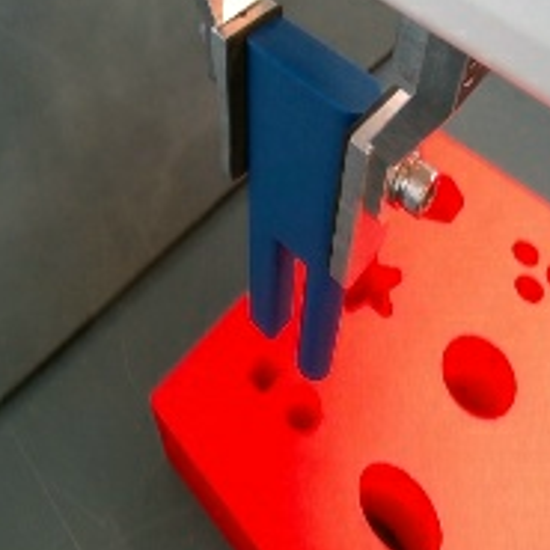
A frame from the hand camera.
What depth would a depth sensor at the camera report for point (396, 283)? Round it.
Answer:
~26 cm.
Compute the depth of the big red block near (524, 462) in camera coordinates. Round it. Don't guess: give "null" if it isn't shown.
Answer:
~21 cm.
I'm wondering how far point (471, 126) is from point (539, 349). Round it.
Answer:
~22 cm.
